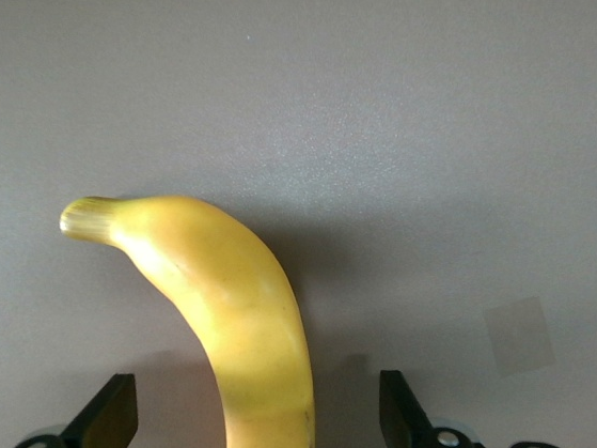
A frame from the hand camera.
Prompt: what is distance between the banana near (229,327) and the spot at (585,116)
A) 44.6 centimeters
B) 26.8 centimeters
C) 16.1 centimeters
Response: C)

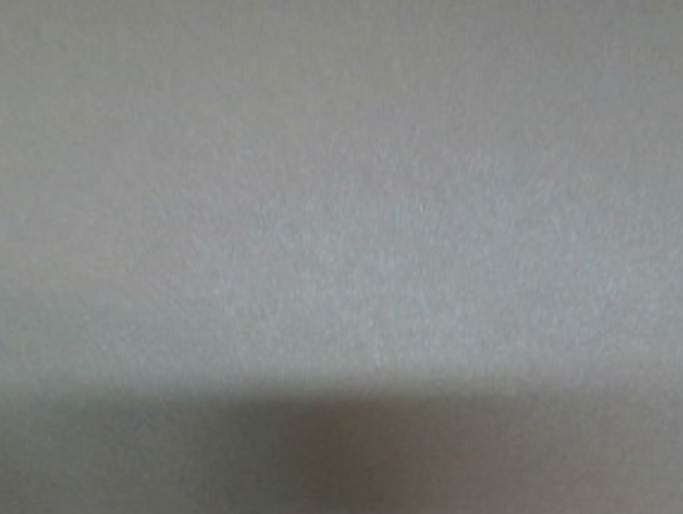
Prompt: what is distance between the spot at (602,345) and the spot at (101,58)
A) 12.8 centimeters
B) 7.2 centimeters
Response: A)

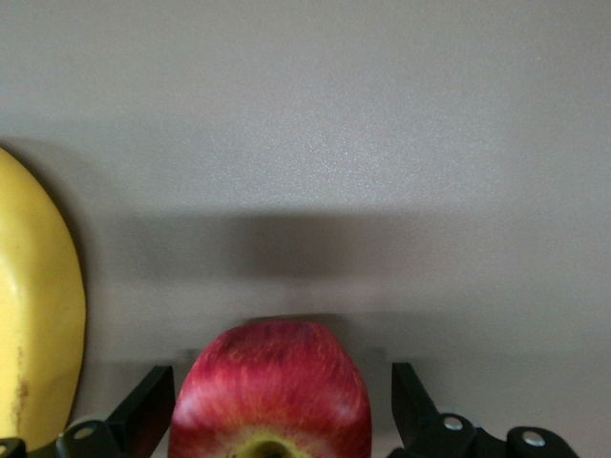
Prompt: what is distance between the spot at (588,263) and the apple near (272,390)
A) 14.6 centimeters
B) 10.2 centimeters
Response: A)

